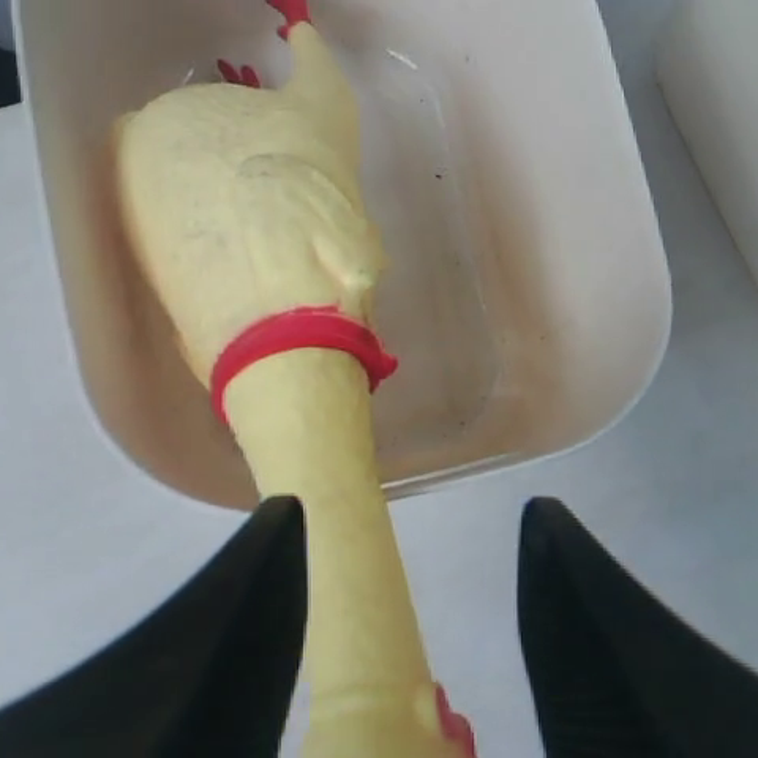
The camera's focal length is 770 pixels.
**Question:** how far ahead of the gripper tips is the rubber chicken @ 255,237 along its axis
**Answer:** 4.9 in.

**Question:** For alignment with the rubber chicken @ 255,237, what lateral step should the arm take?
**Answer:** Left by 1.8 in.

